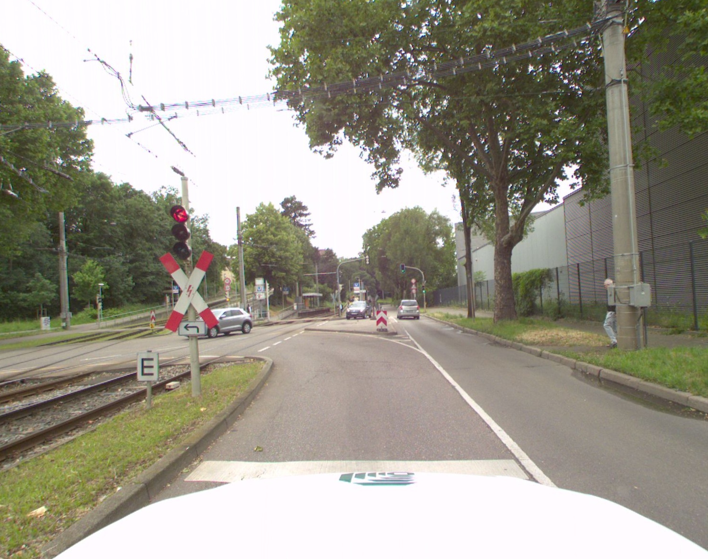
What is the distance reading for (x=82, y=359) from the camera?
16.6 m

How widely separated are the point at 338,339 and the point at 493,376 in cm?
1068

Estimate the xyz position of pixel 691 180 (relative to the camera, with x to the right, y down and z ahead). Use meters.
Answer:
(12.59, -3.63, 16.93)

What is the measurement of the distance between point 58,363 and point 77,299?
42523 mm

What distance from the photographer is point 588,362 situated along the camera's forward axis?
9.71 m

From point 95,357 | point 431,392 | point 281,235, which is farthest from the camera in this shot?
point 281,235

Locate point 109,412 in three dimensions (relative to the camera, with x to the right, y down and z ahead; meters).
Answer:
(-4.02, 2.17, 7.71)

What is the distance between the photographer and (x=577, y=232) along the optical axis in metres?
26.9

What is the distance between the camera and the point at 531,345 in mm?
13523

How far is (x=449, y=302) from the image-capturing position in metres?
59.0

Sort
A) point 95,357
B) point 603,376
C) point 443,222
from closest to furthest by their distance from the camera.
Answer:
point 603,376 < point 95,357 < point 443,222

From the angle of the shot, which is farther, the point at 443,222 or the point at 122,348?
the point at 443,222

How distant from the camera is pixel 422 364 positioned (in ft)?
35.9

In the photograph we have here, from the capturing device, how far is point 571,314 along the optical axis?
21985mm

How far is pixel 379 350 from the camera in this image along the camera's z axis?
569 inches

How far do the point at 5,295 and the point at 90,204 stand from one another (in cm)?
1828

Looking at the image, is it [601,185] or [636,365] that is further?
[601,185]

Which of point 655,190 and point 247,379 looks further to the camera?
point 655,190

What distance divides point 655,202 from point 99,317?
52.5 meters

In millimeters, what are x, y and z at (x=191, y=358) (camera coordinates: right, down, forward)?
(-4932, 2391, 14217)

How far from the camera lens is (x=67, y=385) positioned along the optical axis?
1160 centimetres

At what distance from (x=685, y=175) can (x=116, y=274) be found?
2310 inches

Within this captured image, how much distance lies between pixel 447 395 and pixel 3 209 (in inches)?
1126
